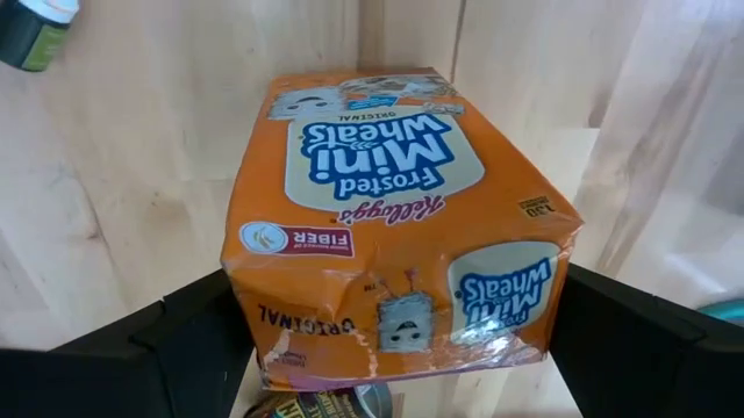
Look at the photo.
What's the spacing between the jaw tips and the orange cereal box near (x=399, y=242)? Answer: approx. 39 millimeters
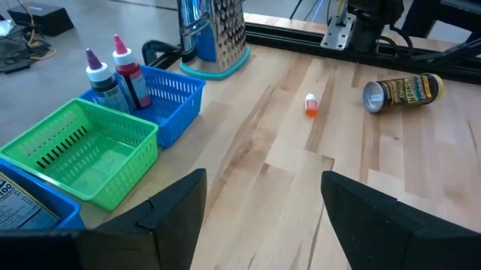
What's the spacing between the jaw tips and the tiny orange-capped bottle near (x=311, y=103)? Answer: approx. 308 millimeters
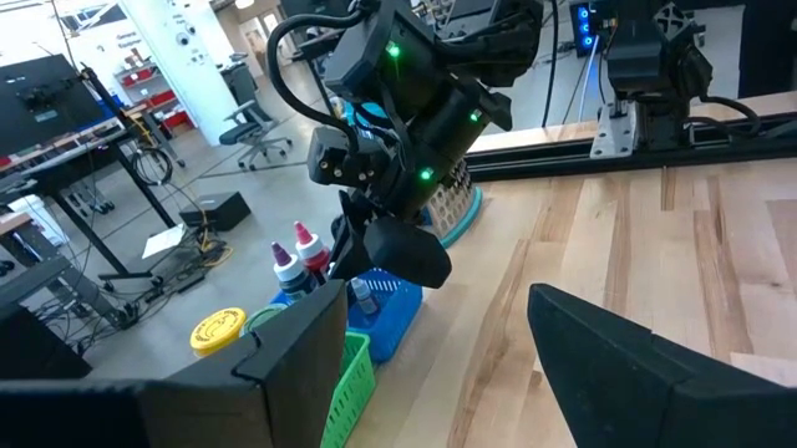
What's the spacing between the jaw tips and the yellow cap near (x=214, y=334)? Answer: approx. 285 millimeters
